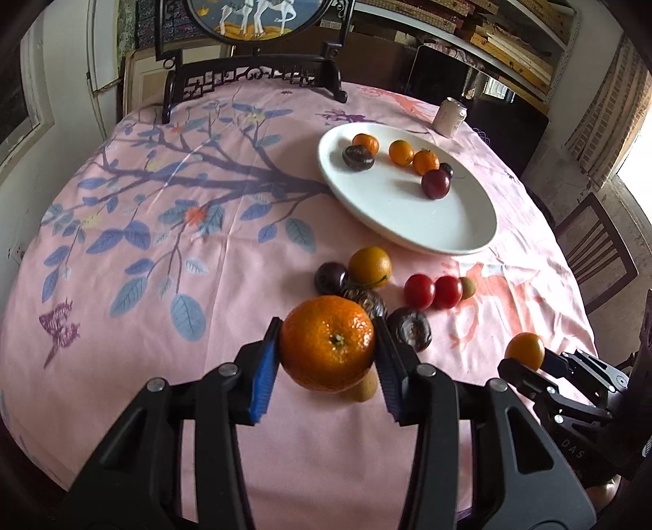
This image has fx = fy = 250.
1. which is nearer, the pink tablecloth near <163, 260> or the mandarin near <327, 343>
the mandarin
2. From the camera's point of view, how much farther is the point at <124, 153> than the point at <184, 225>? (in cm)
5.5cm
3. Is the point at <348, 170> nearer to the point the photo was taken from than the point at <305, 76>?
yes
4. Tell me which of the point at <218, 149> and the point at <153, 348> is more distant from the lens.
the point at <218, 149>
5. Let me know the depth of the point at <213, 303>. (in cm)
18.3cm
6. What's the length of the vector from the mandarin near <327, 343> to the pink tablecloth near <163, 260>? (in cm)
18.0cm
